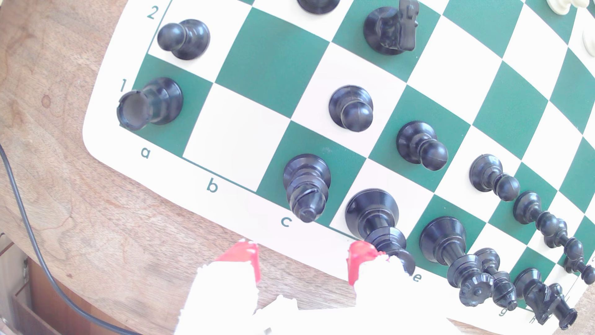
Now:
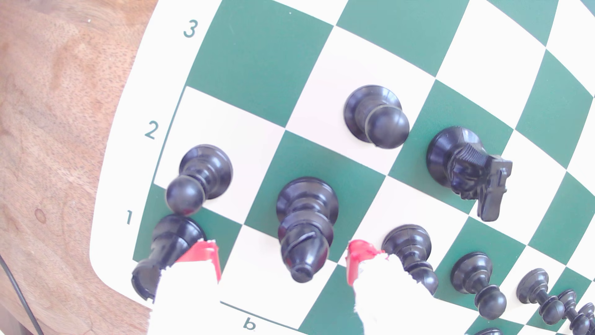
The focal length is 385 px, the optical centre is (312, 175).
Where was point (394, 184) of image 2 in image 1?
[338, 50]
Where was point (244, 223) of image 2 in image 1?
[216, 82]
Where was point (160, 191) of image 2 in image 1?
[152, 60]
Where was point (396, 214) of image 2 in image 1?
[342, 76]
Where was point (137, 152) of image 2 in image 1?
[139, 30]
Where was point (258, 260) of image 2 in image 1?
[225, 116]
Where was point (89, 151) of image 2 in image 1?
[100, 36]
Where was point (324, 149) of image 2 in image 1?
[282, 21]
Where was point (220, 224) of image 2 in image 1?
[196, 83]
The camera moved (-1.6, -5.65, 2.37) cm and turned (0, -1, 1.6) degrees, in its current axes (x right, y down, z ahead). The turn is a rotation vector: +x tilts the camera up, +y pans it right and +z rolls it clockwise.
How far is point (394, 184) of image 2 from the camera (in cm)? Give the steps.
Same point in image 1: (338, 50)
Lens distortion: too large to triangulate
Estimated depth ~ 13.1 cm
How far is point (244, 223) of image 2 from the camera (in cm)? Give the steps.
Same point in image 1: (216, 82)
Lens distortion: too large to triangulate
Estimated depth ~ 13.5 cm
